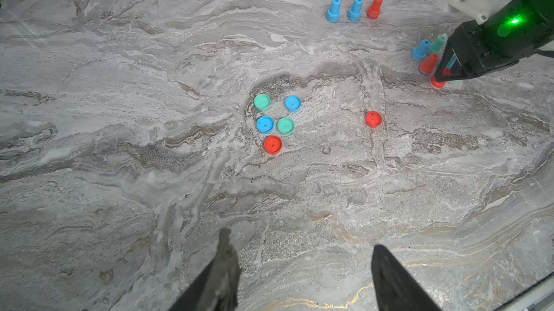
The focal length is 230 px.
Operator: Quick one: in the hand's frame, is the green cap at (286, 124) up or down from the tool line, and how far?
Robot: down: 0.065 metres
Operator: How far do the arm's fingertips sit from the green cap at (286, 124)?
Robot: 0.270 metres
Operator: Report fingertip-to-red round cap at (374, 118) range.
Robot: 0.313 metres
